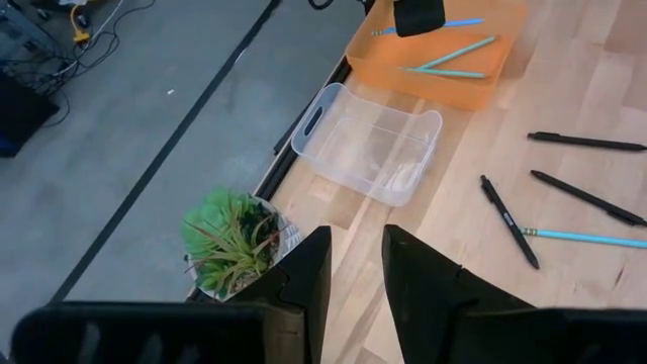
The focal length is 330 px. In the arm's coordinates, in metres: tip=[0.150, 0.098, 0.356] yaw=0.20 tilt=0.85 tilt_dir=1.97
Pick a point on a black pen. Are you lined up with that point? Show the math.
Black pen: pixel (488, 188)
Spot straight below the gripper: (398, 325)
Gap right in the picture: about 0.147 m
Gap up in the picture: about 0.179 m
Picture right, in the arm's axes = (cos(yaw), sin(yaw)) = (cos(0.20), sin(0.20)) = (0.980, 0.199)
Picture up, in the arm's axes = (-sin(yaw), cos(yaw)) = (-0.199, 0.980)
Move = gap right * picture right + gap up * picture up = 0.147 * (0.980, 0.199) + 0.179 * (-0.199, 0.980) = (0.108, 0.205) m
New position = tip + move = (0.150, 0.098) + (0.108, 0.205) = (0.258, 0.303) m
Length of the move = sqrt(0.108^2 + 0.205^2) = 0.232 m
Lined up (within 0.02 m)? 0.232 >= 0.02, so no
